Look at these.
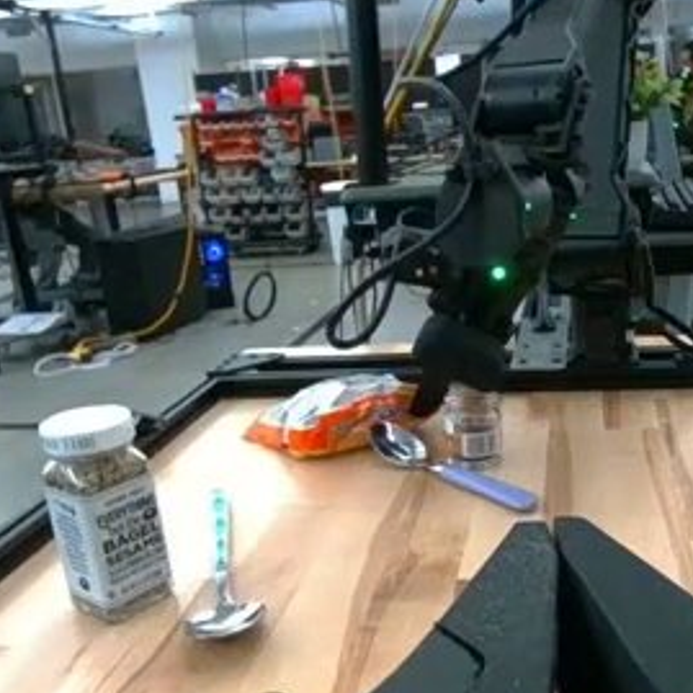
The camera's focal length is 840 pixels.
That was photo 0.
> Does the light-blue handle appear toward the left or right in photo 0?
right
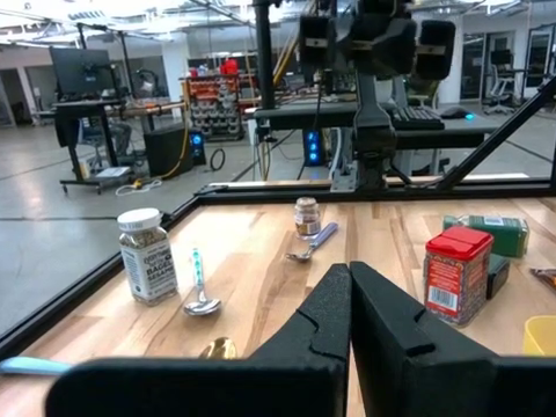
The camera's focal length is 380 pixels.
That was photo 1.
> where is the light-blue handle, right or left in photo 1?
left
